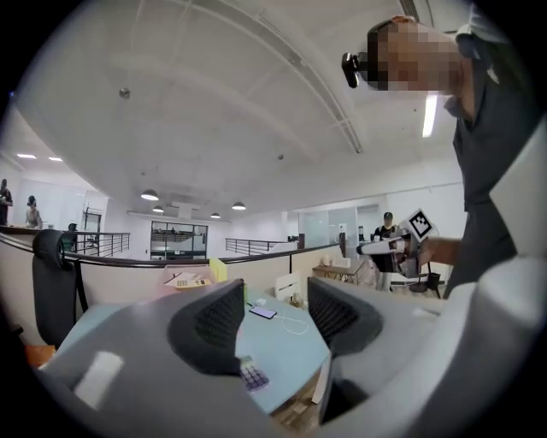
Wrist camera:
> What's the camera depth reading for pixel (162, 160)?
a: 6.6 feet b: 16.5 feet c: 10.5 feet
c
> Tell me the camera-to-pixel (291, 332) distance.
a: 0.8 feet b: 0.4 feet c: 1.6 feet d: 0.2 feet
c
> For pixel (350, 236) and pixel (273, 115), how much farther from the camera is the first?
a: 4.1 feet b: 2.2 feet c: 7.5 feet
c
